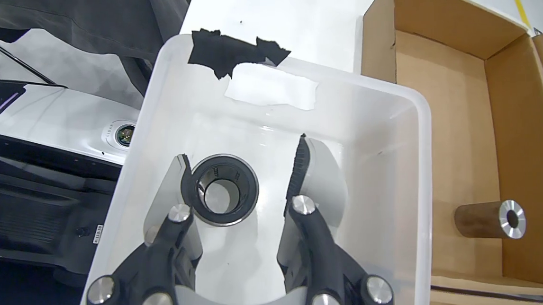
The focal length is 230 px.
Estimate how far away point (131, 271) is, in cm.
7.5
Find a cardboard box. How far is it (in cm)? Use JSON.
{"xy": [477, 70], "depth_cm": 30.5}
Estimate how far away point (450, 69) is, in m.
0.298
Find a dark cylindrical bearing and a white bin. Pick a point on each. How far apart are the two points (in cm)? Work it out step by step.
Dark cylindrical bearing: pixel (224, 170), depth ~ 17.2 cm
White bin: pixel (374, 125), depth ~ 20.5 cm
Offset in the image plane ~ 13.9 cm
Depth offset = 20.5 - 17.2 = 3.3 cm
Straight-line distance = sqrt(offset in the image plane**2 + depth offset**2) = sqrt(13.9**2 + 3.3**2) = 14.3 cm
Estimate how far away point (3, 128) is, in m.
0.409
